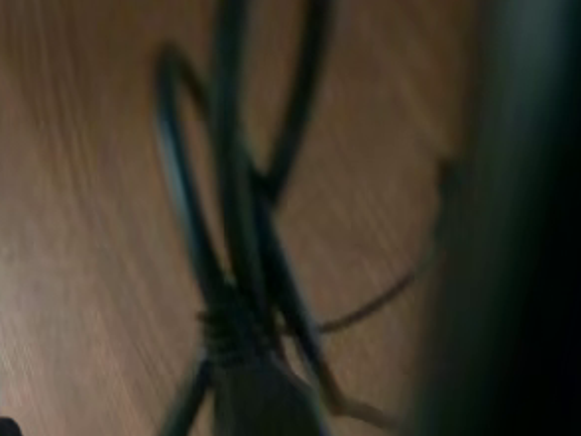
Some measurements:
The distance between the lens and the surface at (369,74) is 542 mm.
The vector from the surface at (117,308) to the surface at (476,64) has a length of 354 mm.
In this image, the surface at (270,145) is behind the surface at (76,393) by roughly 85 mm.
